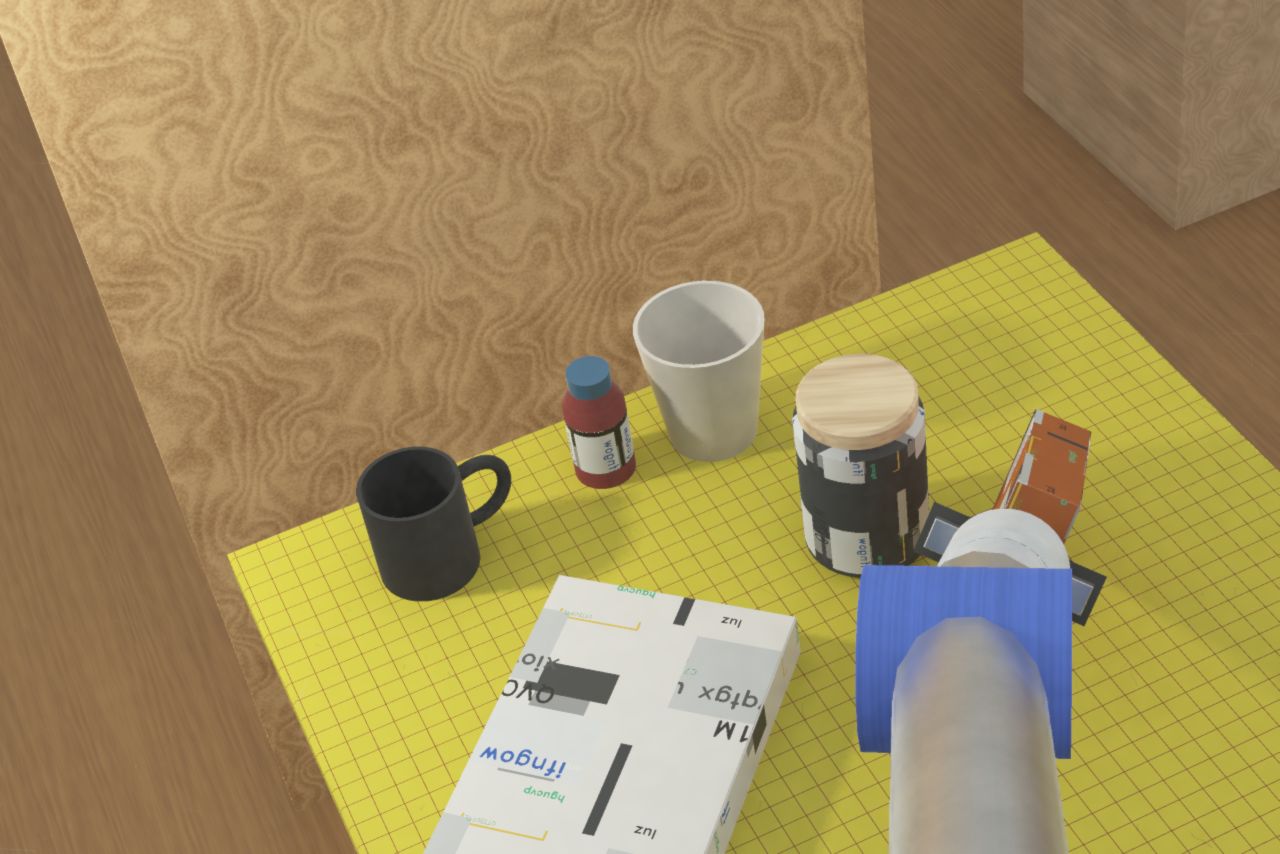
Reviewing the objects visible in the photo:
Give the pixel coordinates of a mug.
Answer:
(435, 536)

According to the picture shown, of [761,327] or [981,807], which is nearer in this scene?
[981,807]

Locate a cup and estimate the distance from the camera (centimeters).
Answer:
(707, 393), 147.8 centimeters

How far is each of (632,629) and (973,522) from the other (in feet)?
0.859

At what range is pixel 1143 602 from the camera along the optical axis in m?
1.395

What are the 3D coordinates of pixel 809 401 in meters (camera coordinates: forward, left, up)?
(1.375, -0.105, 0.016)

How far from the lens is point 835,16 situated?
1845mm

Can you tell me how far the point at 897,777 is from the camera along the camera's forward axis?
937 millimetres

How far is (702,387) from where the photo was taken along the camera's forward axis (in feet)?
4.834

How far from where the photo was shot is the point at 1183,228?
2630 mm

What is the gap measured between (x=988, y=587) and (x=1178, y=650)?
1.131 feet

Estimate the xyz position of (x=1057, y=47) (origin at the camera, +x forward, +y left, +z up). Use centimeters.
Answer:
(272.7, -51.4, 46.7)

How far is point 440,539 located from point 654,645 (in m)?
0.165

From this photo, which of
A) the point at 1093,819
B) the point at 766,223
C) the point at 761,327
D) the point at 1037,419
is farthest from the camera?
the point at 766,223

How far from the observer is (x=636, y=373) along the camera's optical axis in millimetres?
1996

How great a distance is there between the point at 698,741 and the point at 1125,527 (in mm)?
332

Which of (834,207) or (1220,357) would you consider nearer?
(834,207)

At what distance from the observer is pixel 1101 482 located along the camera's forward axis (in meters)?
1.475

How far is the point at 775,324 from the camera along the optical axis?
2032 mm
